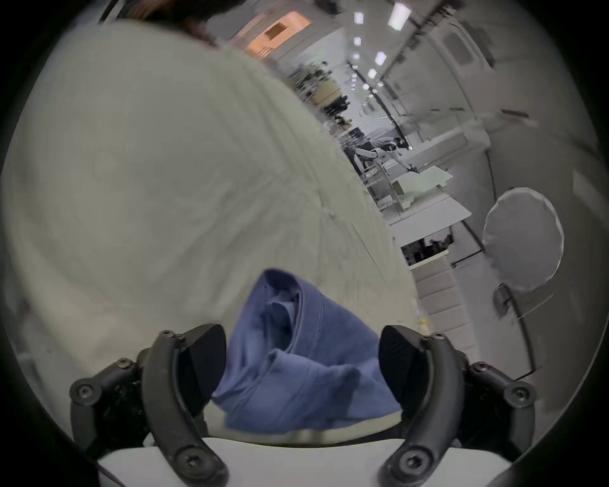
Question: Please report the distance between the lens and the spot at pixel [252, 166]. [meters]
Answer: 0.183 meters

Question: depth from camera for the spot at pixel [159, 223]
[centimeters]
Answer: 8.6 centimeters

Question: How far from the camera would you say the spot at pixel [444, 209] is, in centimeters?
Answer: 270.9 centimeters

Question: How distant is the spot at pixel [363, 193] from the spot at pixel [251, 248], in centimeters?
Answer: 73.2 centimeters

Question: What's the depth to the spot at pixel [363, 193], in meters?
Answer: 0.764 meters

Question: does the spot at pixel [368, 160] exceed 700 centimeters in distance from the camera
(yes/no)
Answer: No

